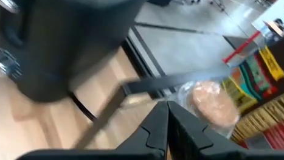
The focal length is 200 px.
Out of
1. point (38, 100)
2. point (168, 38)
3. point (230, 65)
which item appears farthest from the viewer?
point (230, 65)

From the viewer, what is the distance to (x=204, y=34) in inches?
114.67

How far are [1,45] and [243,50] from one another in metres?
3.104

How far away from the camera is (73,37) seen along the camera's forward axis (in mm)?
204

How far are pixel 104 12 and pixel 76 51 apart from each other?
55 mm

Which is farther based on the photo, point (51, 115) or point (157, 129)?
point (51, 115)

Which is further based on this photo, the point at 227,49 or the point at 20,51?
the point at 227,49

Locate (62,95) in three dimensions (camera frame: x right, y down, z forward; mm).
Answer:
(-111, 22, 280)

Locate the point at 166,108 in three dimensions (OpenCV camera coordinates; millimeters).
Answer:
(11, 13, 91)

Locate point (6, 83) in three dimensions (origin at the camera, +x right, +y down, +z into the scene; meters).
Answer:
(-0.180, 0.005, 0.265)

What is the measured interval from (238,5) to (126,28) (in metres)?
5.002

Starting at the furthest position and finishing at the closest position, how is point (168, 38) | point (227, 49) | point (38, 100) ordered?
point (227, 49) → point (168, 38) → point (38, 100)

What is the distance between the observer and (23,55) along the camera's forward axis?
22.3 centimetres

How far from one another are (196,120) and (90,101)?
0.258 meters

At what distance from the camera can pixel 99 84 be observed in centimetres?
34.4

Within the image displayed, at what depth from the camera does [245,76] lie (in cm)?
19.1

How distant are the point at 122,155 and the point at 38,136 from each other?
9.90 inches

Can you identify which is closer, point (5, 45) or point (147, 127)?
point (147, 127)

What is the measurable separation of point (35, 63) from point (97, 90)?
12.3cm

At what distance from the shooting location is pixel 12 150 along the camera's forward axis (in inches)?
8.78

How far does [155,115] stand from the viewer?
0.083m

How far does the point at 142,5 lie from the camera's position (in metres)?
0.325

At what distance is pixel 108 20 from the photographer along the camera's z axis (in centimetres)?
23.1
